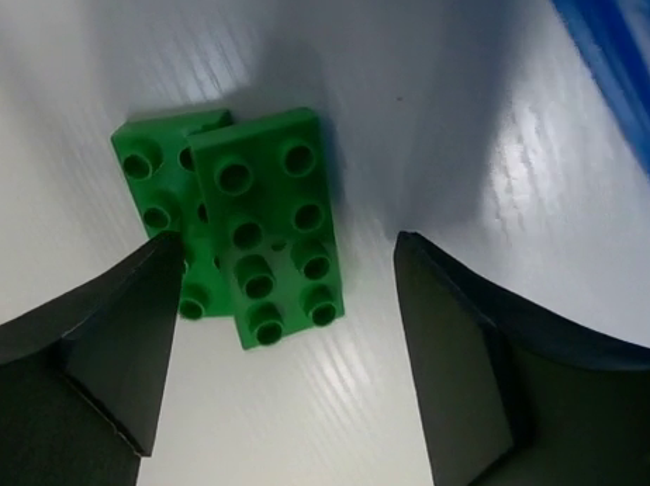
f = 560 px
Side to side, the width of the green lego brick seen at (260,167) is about 0.03 m.
